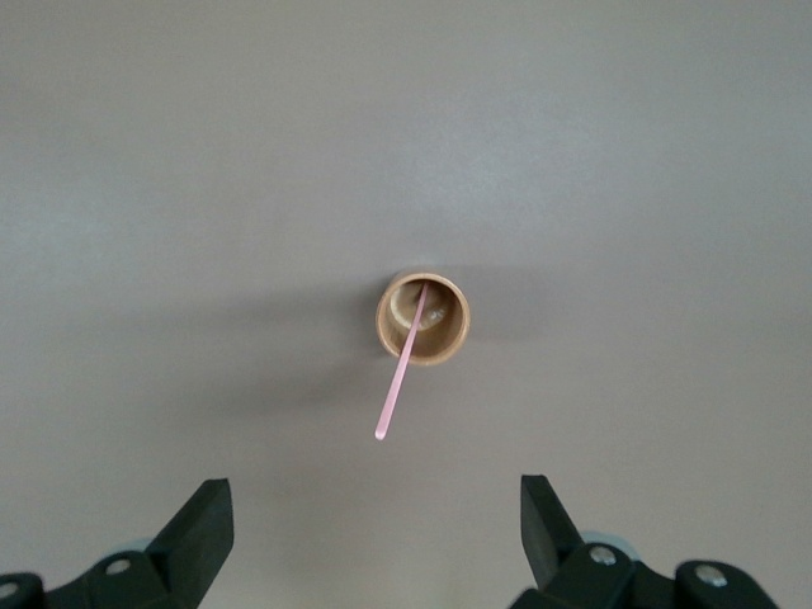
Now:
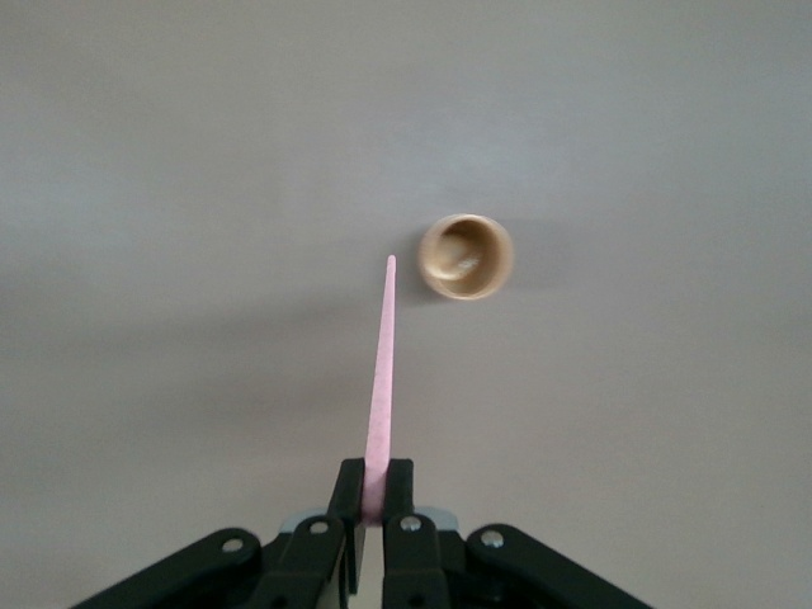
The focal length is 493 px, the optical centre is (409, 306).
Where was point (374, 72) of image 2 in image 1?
[335, 109]
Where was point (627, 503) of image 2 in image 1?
hidden
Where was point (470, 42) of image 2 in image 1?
[436, 76]
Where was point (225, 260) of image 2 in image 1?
[181, 304]
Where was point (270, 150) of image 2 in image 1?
[226, 190]
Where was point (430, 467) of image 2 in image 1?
[396, 523]
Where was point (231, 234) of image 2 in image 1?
[187, 276]
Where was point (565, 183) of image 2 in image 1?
[541, 226]
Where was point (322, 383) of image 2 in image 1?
[282, 433]
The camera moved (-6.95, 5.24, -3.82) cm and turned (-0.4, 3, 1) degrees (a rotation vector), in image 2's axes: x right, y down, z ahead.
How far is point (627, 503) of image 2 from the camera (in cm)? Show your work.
Match in image 1: hidden, so can't triangulate
Estimated depth ≈ 64.4 cm
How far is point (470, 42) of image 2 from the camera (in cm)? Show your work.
Match in image 1: (436, 76)
Lens distortion: small
Corrected for the turn = (436, 76) rotated by (0.4, -3, -1) degrees = (406, 72)
Shift in x = 406 - 470 = -64 px
Pixels from centre = 406 - 409 = -3 px
Depth = (focal length · move right - pixels from centre · move ahead) / shift = (493 · (-6.95) - (-3) · (-3.82)) / (-64) = (-3426.35 - 11.46) / (-64) = -3437.81 / (-64) = 53.7 cm
